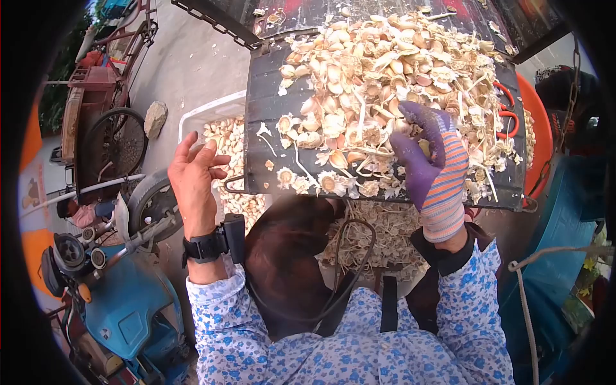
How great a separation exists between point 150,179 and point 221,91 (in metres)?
0.55

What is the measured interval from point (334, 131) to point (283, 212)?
0.21 m

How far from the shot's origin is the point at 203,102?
828 mm

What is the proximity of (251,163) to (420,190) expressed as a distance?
0.918 feet

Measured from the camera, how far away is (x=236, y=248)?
10.04 inches

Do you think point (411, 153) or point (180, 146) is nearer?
point (411, 153)

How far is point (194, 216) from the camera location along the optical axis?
0.20 meters

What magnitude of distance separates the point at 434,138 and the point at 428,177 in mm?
37

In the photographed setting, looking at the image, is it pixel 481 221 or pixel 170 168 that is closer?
pixel 170 168

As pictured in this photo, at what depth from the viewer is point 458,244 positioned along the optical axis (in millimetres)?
175

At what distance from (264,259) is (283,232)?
2.39 inches

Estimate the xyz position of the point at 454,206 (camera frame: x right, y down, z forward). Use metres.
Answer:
(0.136, 0.010, 0.165)

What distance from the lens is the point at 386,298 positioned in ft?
1.17

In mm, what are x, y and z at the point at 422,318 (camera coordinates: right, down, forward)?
(202, 241, 293)

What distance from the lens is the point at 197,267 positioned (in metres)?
0.21

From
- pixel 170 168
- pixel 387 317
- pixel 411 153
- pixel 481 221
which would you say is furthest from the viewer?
pixel 481 221

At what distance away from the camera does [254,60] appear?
30.3 cm

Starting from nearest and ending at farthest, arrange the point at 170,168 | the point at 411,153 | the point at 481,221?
the point at 411,153 < the point at 170,168 < the point at 481,221

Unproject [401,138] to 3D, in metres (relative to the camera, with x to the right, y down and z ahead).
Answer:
(0.086, -0.061, 0.189)

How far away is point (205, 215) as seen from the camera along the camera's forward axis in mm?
217

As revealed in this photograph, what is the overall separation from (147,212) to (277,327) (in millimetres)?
782

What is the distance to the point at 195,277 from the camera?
0.21m
